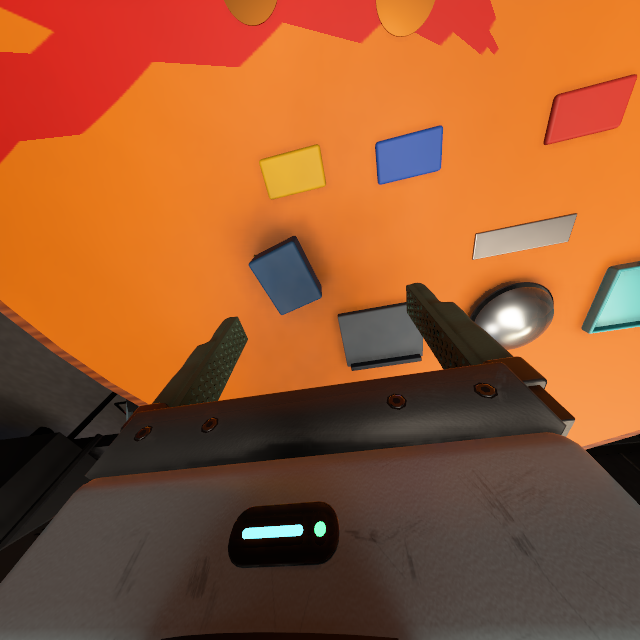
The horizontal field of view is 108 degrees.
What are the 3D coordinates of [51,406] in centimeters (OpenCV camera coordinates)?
(-181.9, 58.6, 154.9)

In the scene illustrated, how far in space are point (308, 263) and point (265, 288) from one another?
56mm

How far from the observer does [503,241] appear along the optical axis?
0.252 m

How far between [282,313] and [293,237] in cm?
8.5

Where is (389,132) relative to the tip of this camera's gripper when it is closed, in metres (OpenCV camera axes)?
(0.062, -0.166, 0.054)

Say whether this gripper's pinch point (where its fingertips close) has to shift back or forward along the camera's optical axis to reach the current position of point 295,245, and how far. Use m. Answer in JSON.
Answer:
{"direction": "forward", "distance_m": 0.078}

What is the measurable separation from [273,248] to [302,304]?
0.223 feet

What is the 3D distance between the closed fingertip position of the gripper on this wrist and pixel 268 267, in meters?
0.115

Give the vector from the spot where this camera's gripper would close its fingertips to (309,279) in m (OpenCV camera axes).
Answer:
(-0.012, -0.040, 0.095)

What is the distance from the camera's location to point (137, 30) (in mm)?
178

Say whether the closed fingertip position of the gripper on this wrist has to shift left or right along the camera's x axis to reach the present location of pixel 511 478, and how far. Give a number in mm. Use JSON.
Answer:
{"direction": "right", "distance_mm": 32}

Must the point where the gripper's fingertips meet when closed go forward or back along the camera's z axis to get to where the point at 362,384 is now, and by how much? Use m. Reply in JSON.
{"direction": "back", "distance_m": 0.089}

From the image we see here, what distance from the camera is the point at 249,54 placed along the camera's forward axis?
0.602ft

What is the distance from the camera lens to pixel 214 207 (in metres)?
0.242

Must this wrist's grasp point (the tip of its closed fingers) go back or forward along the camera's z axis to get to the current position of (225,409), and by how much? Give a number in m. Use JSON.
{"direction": "back", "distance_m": 0.086}

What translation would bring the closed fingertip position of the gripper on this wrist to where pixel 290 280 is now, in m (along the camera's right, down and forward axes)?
(-0.033, -0.039, 0.095)

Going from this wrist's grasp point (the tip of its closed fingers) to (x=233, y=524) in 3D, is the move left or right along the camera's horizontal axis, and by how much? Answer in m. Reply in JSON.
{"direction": "left", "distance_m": 0.016}

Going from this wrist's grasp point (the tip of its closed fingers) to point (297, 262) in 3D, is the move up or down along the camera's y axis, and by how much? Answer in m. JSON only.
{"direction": "up", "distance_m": 0.056}

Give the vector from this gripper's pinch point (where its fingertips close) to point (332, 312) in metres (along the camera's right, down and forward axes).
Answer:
(0.016, -0.006, 0.152)

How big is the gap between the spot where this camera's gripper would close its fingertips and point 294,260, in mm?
105
